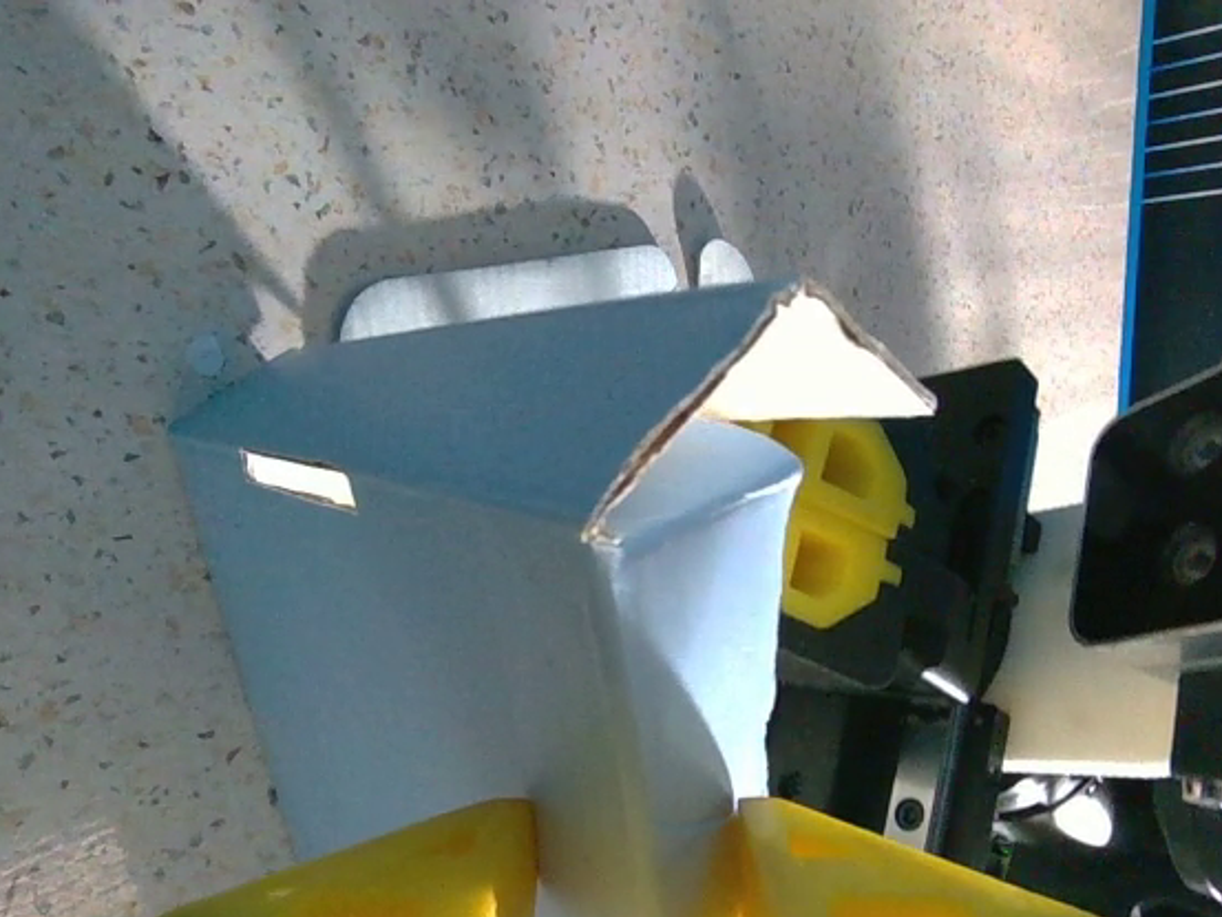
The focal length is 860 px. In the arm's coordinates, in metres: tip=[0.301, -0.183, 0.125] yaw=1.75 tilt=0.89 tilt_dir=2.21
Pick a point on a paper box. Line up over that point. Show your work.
Paper box: at (493, 535)
Going straight down, the gripper lands at: (398, 742)
Offset right in the picture ≈ -0.017 m (measured in the arm's xy plane; from this camera angle, the point appears right of the landing spot)
Offset up in the picture ≈ 0.035 m
Picture right, in the arm's axes = (cos(yaw), sin(yaw)) = (cos(1.75), sin(1.75)) = (-0.178, 0.984)
Picture up, in the arm's axes = (-sin(yaw), cos(yaw)) = (-0.984, -0.178)
Move = offset right × picture right + offset up × picture up = -0.017 × (-0.178, 0.984) + 0.035 × (-0.984, -0.178) = (-0.031, -0.023) m
Target = tip + move = (0.301, -0.183) + (-0.031, -0.023) = (0.270, -0.206) m
Distance to move = √((-0.031)² + (-0.023)²) = 0.039 m
Lined up already (within 0.02 m)? 0.039 ≥ 0.02, so no
